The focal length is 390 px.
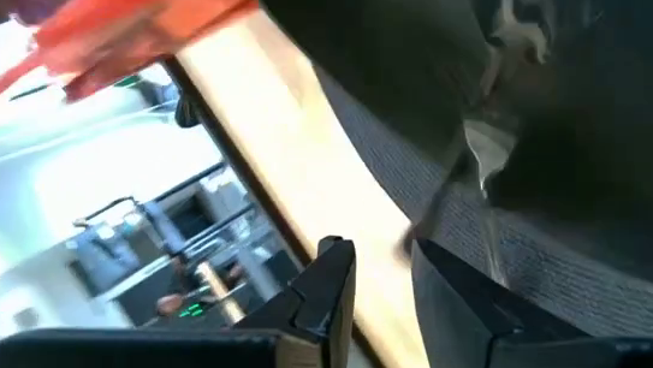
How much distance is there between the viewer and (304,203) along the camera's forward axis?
474mm

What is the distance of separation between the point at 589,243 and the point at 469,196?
68mm

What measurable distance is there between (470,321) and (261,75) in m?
0.36

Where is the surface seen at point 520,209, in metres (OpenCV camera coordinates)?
(0.103, 0.014, 0.200)

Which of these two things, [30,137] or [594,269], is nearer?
[594,269]

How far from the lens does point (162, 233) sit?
3474mm

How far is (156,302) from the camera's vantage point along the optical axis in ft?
11.09

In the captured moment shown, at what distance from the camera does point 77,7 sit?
167 mm

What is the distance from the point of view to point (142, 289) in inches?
132.51

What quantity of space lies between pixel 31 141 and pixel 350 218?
401.6cm

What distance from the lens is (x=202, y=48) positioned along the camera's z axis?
18.98 inches

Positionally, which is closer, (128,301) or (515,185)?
(515,185)

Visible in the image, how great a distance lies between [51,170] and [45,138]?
0.897 ft

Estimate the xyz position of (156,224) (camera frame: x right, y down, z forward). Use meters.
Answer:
(-1.481, 0.354, 3.486)

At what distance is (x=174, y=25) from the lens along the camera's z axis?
0.18 meters

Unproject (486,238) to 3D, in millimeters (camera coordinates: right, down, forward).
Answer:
(98, 34, 233)

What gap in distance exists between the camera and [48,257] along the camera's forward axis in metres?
3.51

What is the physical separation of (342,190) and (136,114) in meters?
3.80

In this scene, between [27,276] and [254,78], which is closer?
[254,78]

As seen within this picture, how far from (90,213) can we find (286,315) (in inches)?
162.17

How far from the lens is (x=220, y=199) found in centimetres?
346.1

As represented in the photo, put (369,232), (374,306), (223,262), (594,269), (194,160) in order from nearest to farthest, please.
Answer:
1. (594,269)
2. (369,232)
3. (374,306)
4. (223,262)
5. (194,160)

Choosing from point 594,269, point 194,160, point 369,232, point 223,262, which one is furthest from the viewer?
point 194,160
